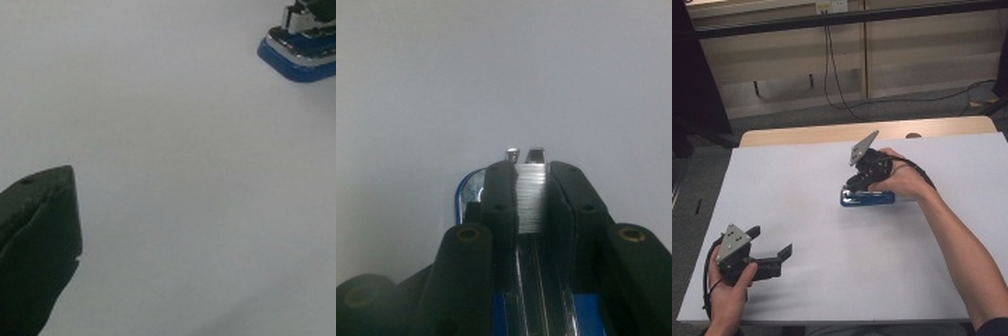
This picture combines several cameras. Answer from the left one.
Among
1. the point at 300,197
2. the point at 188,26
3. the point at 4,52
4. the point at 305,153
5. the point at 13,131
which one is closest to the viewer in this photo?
the point at 300,197

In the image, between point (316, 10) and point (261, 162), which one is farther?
point (316, 10)

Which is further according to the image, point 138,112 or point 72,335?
point 138,112

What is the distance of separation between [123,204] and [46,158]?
0.177 ft

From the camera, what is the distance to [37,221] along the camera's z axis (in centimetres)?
7.8

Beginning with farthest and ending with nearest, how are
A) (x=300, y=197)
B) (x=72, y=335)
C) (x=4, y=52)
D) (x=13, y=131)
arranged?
(x=4, y=52)
(x=13, y=131)
(x=300, y=197)
(x=72, y=335)

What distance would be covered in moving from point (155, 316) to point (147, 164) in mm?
83

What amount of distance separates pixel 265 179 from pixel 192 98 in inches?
3.18

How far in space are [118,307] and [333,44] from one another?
0.23 meters

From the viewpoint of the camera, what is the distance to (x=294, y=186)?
20.0cm

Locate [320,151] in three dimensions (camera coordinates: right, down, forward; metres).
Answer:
(0.087, -0.009, 0.217)

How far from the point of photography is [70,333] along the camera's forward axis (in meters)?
0.15

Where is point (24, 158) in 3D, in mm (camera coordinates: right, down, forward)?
(-74, -5, 221)

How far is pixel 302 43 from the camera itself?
267mm

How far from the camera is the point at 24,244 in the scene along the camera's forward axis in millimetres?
74

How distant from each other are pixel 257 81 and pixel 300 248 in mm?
135

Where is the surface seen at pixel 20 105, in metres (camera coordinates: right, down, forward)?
(-0.088, -0.038, 0.254)

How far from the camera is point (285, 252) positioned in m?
0.17

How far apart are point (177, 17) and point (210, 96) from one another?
0.12 m

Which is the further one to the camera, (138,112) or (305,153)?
(138,112)

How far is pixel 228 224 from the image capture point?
18.5 cm

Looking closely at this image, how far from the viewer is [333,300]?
156mm

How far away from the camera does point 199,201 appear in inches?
7.72
